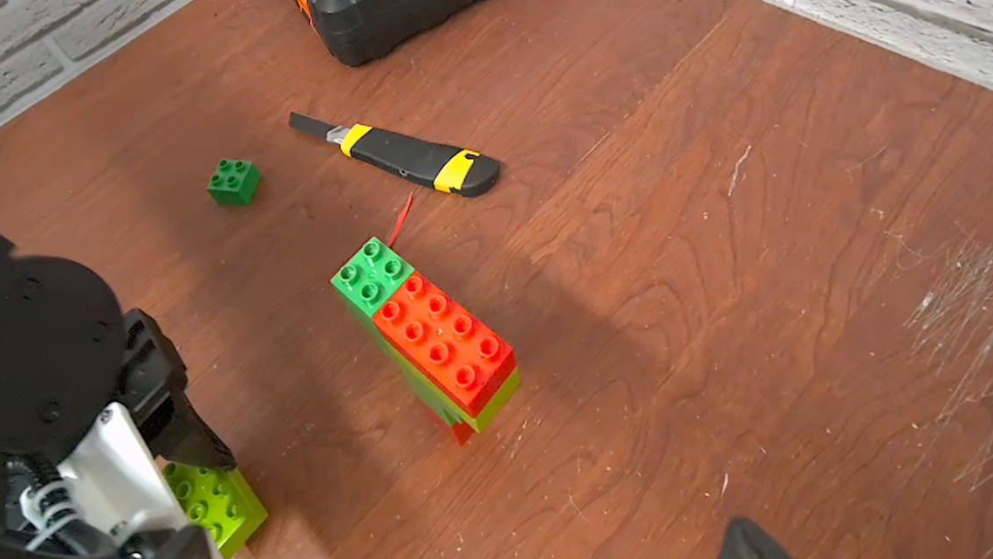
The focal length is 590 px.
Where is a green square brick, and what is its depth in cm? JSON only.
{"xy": [372, 277], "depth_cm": 29.1}
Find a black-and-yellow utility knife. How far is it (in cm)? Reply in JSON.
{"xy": [441, 168], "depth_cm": 47.4}
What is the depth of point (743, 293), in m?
0.398
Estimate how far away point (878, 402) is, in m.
0.350
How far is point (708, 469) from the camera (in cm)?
34.3
